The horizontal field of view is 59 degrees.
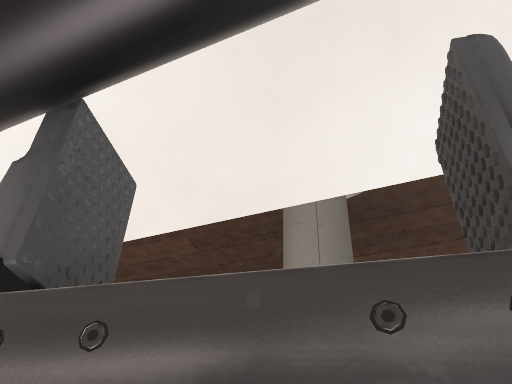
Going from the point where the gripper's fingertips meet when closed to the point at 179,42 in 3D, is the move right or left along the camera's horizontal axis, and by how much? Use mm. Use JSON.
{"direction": "left", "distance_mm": 19}

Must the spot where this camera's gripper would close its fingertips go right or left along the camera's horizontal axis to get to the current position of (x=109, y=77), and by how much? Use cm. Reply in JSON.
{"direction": "left", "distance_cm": 3.7}

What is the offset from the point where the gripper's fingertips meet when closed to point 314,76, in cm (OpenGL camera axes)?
(4.0, 6.5, -20.2)

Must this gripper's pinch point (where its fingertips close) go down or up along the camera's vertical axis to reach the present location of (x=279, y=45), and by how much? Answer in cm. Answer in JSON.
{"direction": "up", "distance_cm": 8.2}

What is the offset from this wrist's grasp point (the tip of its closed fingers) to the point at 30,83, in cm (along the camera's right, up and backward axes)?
(-5.4, 0.5, 2.8)

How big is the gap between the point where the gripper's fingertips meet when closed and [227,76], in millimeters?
216

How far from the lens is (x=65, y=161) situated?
0.367 feet

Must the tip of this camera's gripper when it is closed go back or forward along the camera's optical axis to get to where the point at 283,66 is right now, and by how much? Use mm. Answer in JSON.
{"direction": "forward", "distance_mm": 196}

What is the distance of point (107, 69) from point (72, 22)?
0.012 metres

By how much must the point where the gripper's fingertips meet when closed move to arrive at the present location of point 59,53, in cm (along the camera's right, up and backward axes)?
(-4.4, 0.9, 3.6)

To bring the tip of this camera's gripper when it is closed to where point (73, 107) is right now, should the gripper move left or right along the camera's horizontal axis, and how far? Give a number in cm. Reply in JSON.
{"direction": "left", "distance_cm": 5.2}

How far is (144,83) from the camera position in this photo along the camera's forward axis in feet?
1.122

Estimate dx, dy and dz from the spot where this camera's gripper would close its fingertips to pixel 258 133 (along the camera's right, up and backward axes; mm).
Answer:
(-1, 29, -247)

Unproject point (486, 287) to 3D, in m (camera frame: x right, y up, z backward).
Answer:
(0.031, -0.013, -0.061)

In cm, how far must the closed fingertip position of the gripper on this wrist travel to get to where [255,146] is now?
26.0

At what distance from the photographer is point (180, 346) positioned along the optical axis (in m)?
0.064

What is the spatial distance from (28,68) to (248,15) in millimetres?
49

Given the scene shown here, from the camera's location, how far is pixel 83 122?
12.1 cm

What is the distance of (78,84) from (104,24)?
0.064ft

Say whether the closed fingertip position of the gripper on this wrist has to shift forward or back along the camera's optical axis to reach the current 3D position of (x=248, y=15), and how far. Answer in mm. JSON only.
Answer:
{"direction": "back", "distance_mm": 40}
